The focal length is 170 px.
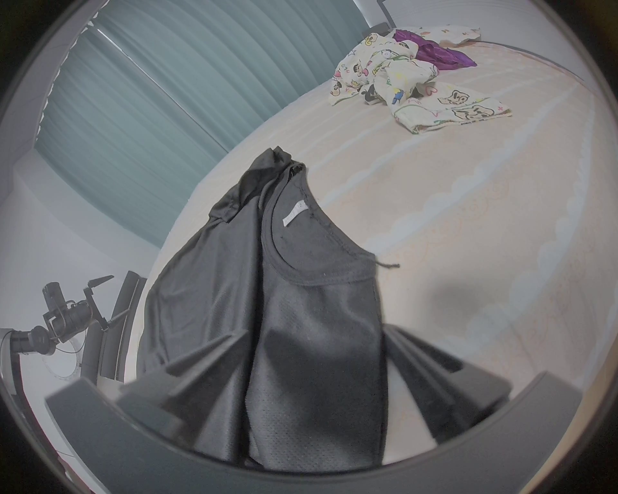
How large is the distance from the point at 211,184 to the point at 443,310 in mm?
817

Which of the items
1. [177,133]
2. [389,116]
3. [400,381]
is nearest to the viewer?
[400,381]

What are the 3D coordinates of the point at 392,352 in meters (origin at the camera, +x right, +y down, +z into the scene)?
(0.041, 0.052, 0.069)

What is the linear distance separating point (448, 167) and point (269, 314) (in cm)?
18.6

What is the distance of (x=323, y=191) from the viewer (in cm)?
17.1

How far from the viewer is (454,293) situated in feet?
0.228

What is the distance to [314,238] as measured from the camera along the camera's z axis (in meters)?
0.139

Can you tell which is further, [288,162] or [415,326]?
[288,162]

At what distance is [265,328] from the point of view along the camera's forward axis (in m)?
0.113

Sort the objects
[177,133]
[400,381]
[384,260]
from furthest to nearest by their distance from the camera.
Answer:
1. [177,133]
2. [384,260]
3. [400,381]

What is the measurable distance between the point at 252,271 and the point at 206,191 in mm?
673

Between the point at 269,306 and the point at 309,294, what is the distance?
0.116ft

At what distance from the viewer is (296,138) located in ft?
1.066

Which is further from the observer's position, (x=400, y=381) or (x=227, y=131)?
(x=227, y=131)

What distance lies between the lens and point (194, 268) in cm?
24.4

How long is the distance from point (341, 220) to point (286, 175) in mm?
124

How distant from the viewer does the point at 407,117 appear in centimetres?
13.9

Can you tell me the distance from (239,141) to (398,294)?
166.3cm

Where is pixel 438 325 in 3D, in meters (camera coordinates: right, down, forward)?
(0.067, 0.040, 0.067)

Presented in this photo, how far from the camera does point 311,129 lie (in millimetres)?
307

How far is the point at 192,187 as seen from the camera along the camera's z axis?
144.4 centimetres

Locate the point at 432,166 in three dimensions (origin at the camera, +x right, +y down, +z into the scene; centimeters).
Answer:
(10.5, -6.9, 11.3)

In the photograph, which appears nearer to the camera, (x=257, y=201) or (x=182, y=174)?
(x=257, y=201)
